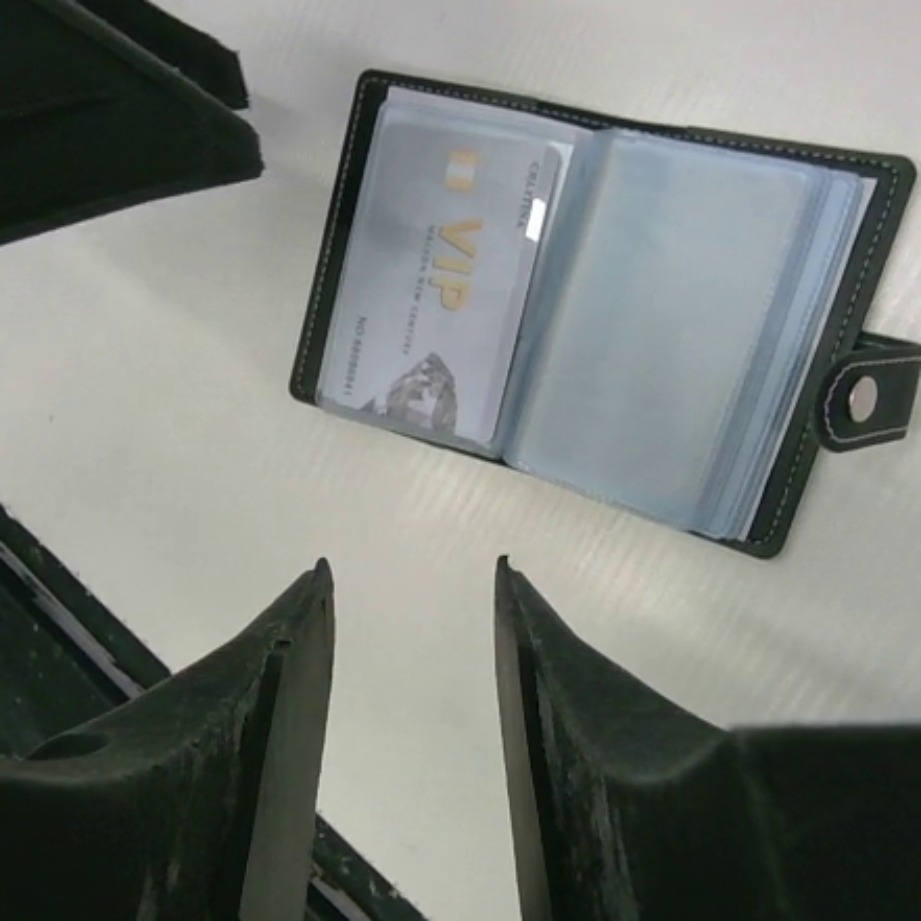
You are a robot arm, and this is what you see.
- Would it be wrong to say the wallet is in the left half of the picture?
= yes
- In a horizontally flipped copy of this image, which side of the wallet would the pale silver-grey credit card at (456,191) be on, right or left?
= right
